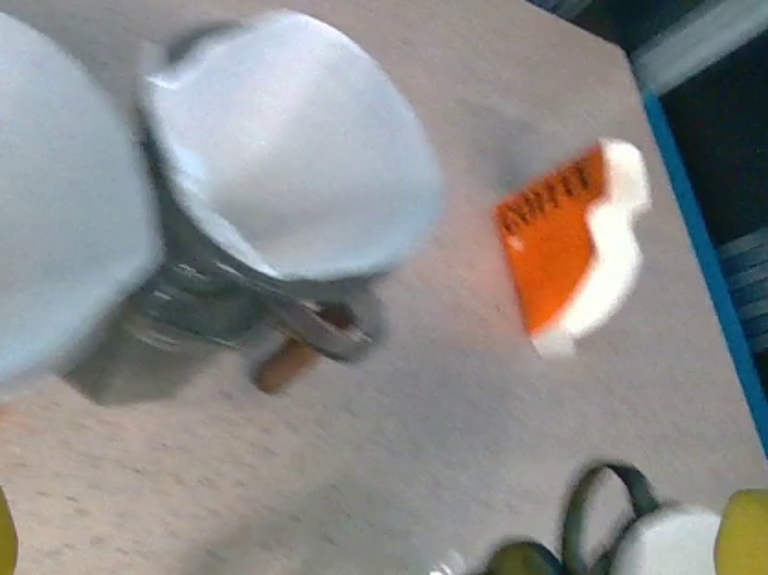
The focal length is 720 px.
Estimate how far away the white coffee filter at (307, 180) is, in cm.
22.5
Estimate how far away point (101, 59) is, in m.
0.424
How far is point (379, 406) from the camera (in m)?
0.442
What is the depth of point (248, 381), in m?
0.396
